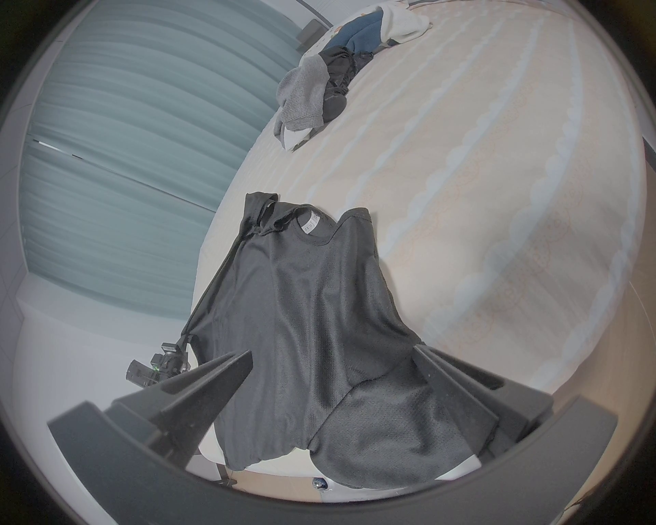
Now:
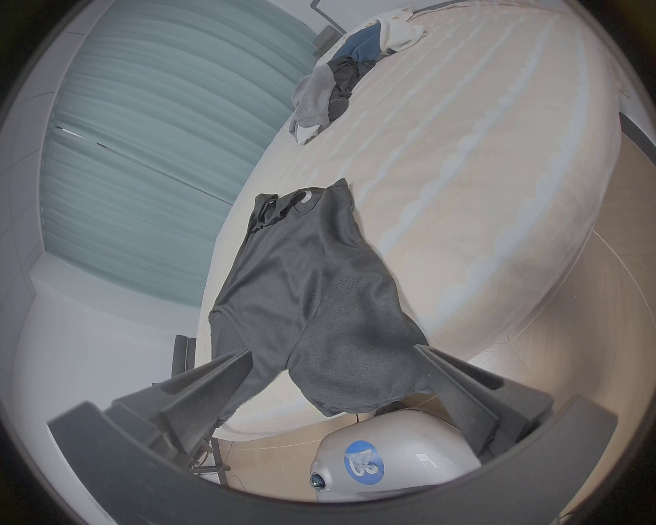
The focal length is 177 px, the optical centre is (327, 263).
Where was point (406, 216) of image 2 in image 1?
[463, 292]
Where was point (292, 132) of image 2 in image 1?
[277, 136]
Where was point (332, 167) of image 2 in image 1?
[337, 188]
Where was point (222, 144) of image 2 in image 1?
[202, 148]
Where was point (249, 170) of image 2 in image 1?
[232, 175]
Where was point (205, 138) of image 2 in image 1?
[184, 143]
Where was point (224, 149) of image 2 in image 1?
[204, 154]
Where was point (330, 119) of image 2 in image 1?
[325, 120]
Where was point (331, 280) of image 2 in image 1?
[360, 372]
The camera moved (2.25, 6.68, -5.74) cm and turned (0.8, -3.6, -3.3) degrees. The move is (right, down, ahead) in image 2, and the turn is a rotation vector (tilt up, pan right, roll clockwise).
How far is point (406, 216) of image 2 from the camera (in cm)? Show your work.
Same point in image 1: (463, 292)
Lens distortion: too large to triangulate
Estimated depth ≈ 14.8 cm
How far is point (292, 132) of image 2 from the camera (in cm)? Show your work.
Same point in image 1: (277, 136)
Lens distortion: too large to triangulate
Estimated depth ≈ 48.6 cm
